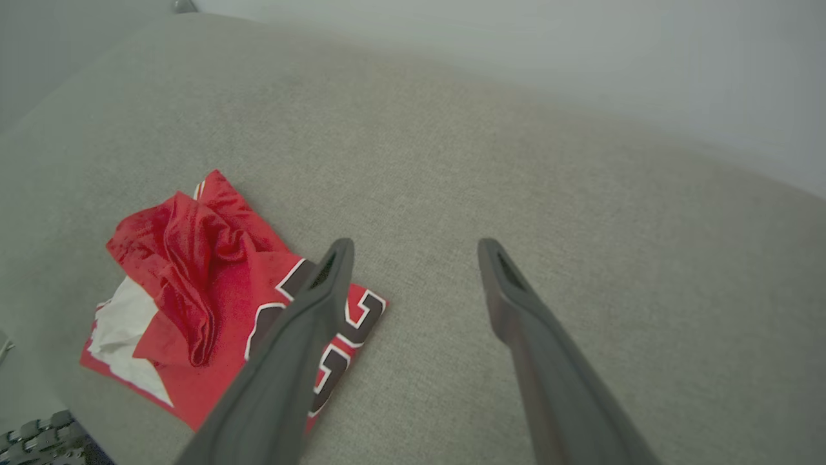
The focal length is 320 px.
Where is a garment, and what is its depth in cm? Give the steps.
Pixel: (216, 273)
Opposite edges: (121, 380), (247, 204)
Span in the image = sqrt((247 - 121)^2 + (380 - 204)^2) = 216 px
Physical span: about 17.5 cm
Distance = focal length * physical span / span in the image = 320 * 17.5 / 216 = 25.9 cm
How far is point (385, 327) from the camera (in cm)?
24.6
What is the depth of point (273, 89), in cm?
39.8
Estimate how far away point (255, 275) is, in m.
0.240
